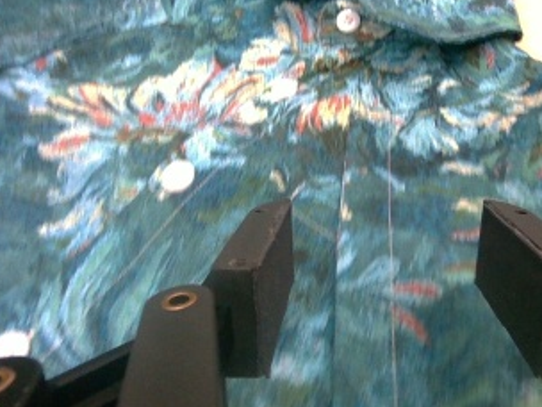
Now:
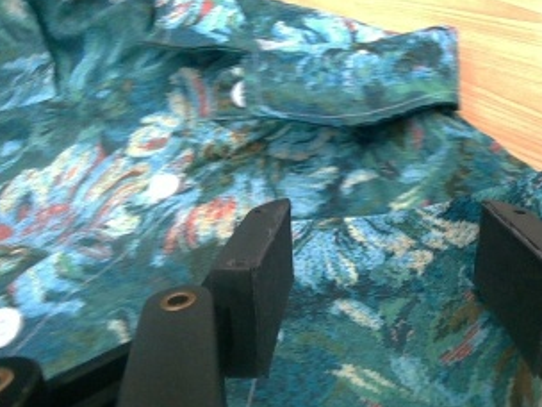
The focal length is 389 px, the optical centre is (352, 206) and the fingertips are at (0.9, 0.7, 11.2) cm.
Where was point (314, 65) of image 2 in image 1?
out of view
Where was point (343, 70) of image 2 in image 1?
[430, 5]
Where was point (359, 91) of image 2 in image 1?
[444, 21]
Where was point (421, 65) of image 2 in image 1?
[491, 5]
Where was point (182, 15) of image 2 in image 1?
out of view
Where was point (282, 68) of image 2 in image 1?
[383, 0]
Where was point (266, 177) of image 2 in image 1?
[372, 83]
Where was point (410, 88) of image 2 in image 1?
[486, 20]
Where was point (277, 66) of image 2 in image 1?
out of view
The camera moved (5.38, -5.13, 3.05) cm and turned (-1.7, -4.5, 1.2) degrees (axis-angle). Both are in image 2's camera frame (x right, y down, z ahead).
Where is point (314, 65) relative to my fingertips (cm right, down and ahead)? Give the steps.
In image 1: out of view, so can't triangulate
Estimated depth ≈ 14.9 cm
Right of the camera = (x - centre x) * depth / focal length = (314 - 352) * 14.9 / 389 = -1.5 cm
Down from the camera = (y - centre y) * depth / focal length = (65 - 206) * 14.9 / 389 = -5.4 cm
From the fingertips = (right, down, depth) - fingertips = (-1.5, -5.4, 14.9) - (0.9, 0.7, 11.2) = (-2.4, -6.1, 3.7) cm
Is that point where the fingertips would close? no
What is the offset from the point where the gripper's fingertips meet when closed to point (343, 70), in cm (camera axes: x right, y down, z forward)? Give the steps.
In image 1: (430, 5)
Lens distortion: small
With the camera's turn undone = (430, 5) rotated by (1.7, 4.5, -1.2) degrees = (459, -16)
Disparity in x = 459 - 343 = 116 px
Pixels from centre = 459 - 352 = 107 px
Depth = (focal length * move right - pixels from centre * move ahead) / disparity = (389 * 5.38 - 107 * 3.05) / 116 = (2092.82 - 326.35) / 116 = 1766.47 / 116 = 15.2 cm
Right of the camera = (x - centre x) * depth / focal length = (343 - 352) * 15.2 / 389 = -0.4 cm
Down from the camera = (y - centre y) * depth / focal length = (70 - 206) * 15.2 / 389 = -5.3 cm
From the fingertips = (right, down, depth) - fingertips = (-0.4, -5.3, 15.2) - (0.9, 0.7, 11.2) = (-1.3, -6.0, 4.0) cm
Is that point where the fingertips would close? no
